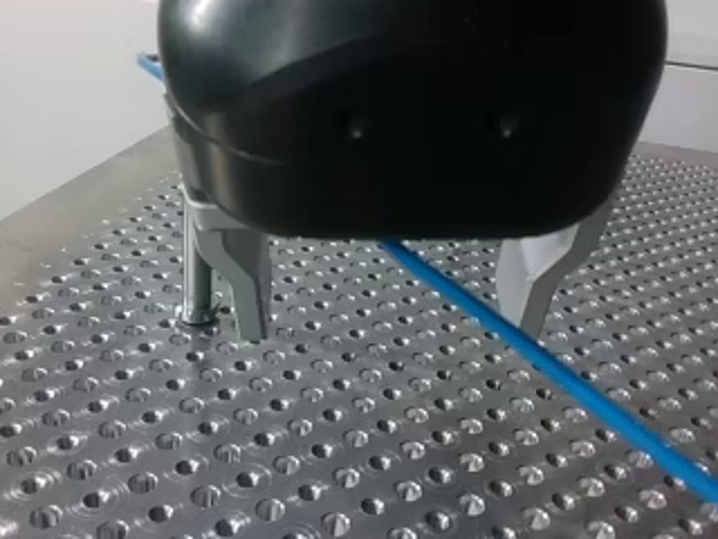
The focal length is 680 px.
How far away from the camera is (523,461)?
238 millimetres

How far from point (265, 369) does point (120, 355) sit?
58mm

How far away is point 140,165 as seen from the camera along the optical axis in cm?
46.6

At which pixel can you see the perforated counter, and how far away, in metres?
(79,448), 0.216 metres

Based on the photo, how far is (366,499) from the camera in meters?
0.212

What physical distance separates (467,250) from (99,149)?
1065 mm

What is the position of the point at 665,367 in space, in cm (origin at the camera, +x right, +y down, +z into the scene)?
(13.6, 4.3, 30.7)

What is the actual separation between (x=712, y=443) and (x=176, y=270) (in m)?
0.244

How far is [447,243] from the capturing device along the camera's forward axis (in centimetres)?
40.6

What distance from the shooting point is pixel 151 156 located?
1.603 feet

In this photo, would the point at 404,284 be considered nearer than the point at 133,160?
Yes

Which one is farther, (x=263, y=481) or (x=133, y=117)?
(x=133, y=117)

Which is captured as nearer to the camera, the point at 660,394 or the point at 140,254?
the point at 660,394

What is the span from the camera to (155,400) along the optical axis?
24.2cm

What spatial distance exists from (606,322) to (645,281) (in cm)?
6.9

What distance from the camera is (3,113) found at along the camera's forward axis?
4.205 ft

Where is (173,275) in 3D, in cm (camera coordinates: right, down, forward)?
(-9.0, 0.3, 33.1)

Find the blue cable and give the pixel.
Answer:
(573, 389)

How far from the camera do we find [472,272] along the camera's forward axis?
0.374m
